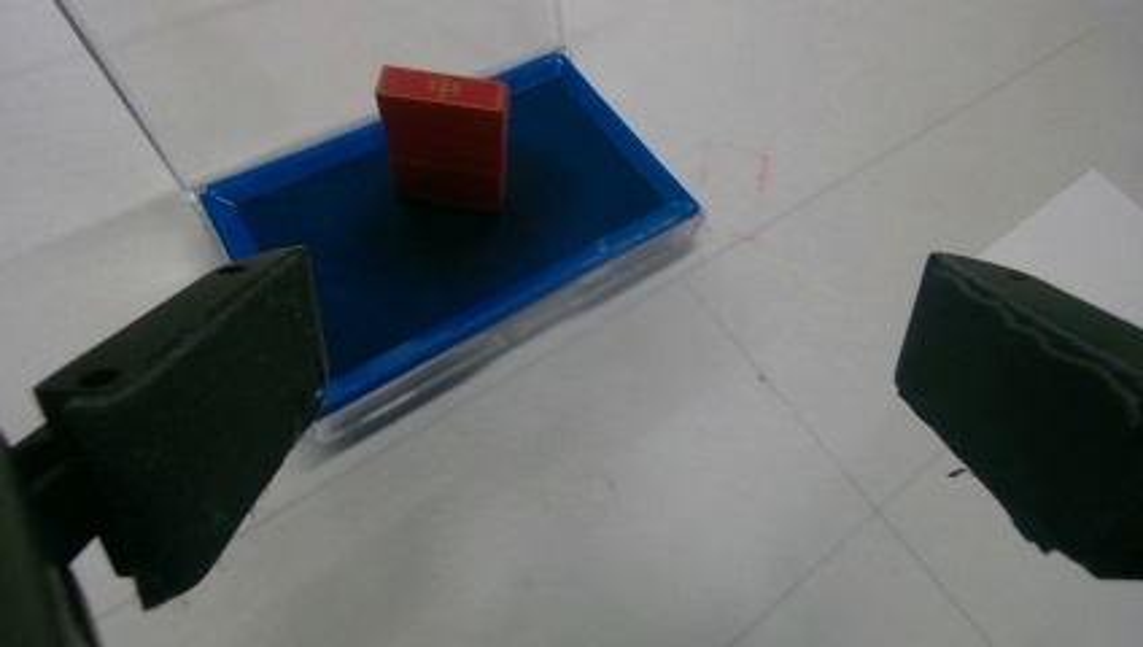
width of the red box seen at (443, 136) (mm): 32
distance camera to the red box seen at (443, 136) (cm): 15.5
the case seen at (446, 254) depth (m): 0.175
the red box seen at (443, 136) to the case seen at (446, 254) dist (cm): 3.5
